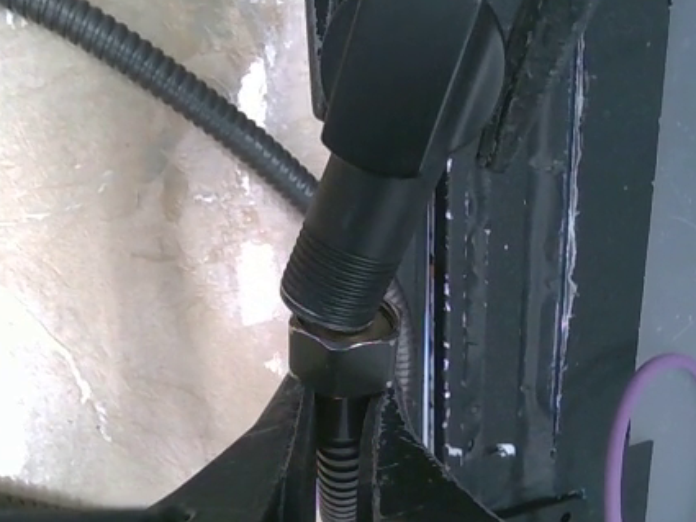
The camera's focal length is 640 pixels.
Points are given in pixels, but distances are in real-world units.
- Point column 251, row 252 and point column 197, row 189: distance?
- About 31 mm
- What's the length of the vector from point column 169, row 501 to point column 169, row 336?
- About 167 mm
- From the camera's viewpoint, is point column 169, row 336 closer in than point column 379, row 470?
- No
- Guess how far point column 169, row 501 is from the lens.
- About 76 mm
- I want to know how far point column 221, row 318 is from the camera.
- About 243 mm
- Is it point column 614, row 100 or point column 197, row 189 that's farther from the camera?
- Point column 614, row 100
